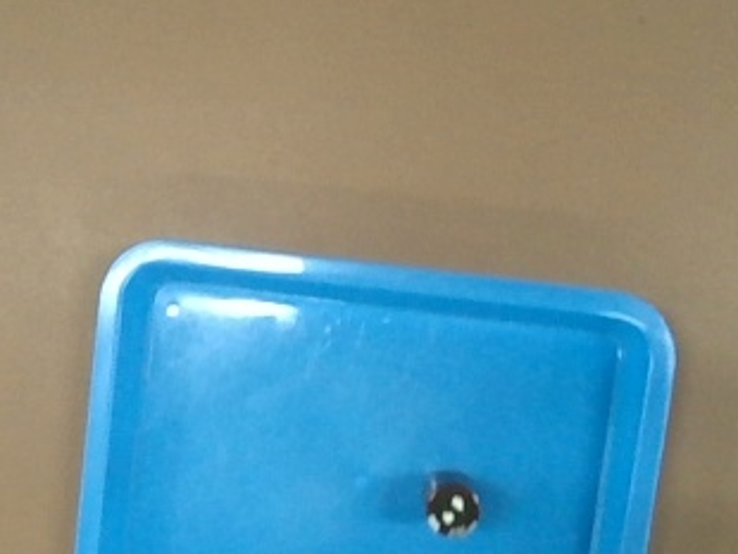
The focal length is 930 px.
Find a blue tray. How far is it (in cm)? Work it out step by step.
Location: (284, 398)
Opposite edges: (87, 458), (647, 523)
Size in the image = √((647 - 87)² + (523 - 458)²) = 564 px
Real size ≈ 33.4 cm
Distance from the camera = focal length · real size / size in the image = 930 · 33.4 / 564 = 55.1 cm
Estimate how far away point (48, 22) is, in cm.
56.9
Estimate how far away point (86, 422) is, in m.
0.585
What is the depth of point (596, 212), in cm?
54.6
